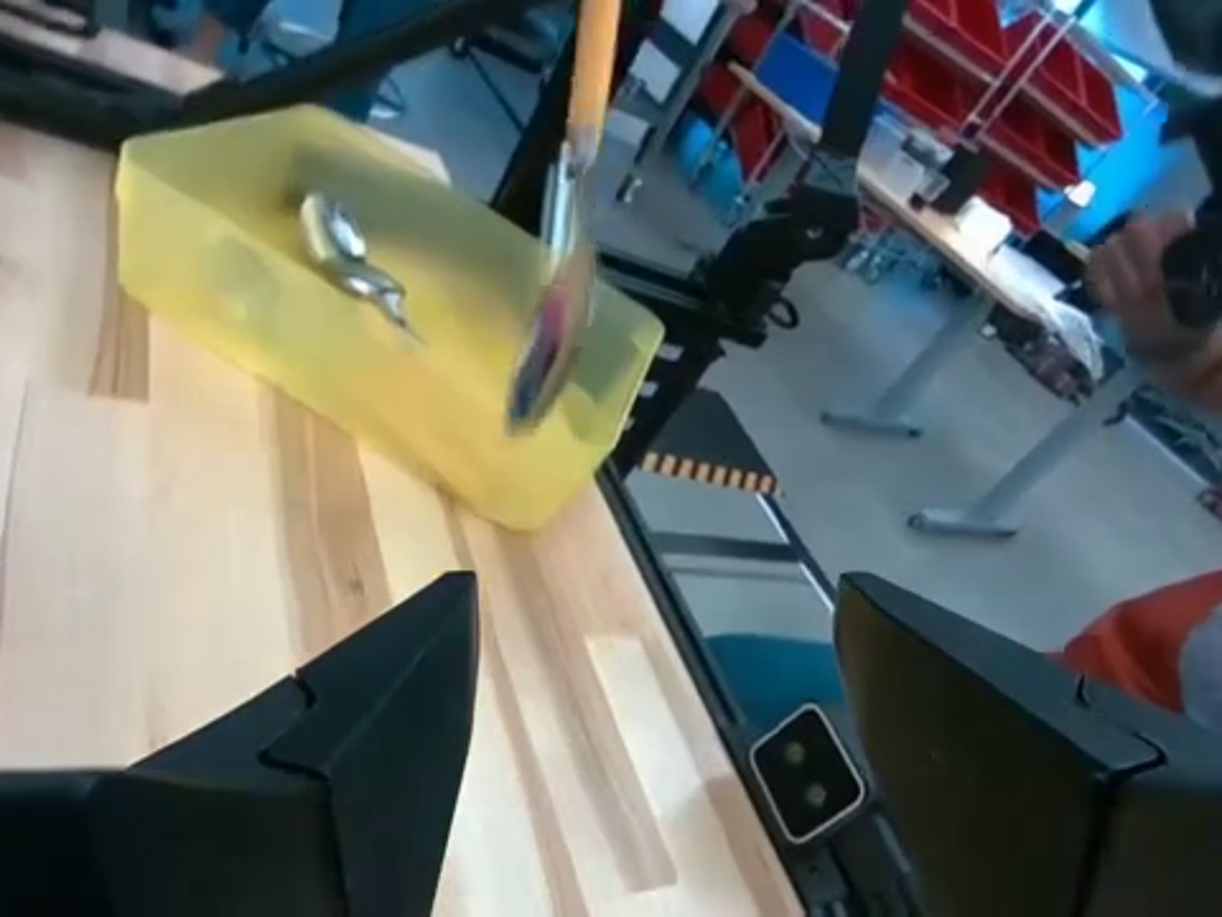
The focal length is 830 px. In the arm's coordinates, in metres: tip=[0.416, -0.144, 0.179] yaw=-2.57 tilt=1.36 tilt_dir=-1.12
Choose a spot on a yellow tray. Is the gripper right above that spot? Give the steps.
Yellow tray: at (215, 268)
Spot straight below the gripper: below the image
Offset right in the image ≈ -0.127 m
Offset up in the image ≈ 0.270 m
Image right, in the arm's axes = (cos(yaw), sin(yaw)) = (cos(-2.57), sin(-2.57)) = (-0.841, -0.541)
Image up, in the arm's axes = (-sin(yaw), cos(yaw)) = (0.541, -0.841)
Move = offset right · image right + offset up · image up = -0.127 · (-0.841, -0.541) + 0.270 · (0.541, -0.841) = (0.253, -0.158) m
New position = tip + move = (0.416, -0.144) + (0.253, -0.158) = (0.669, -0.302) m
Distance to move = √(0.253² + (-0.158)²) = 0.298 m
Lined up (within 0.02 m)? 0.298 ≥ 0.02, so no
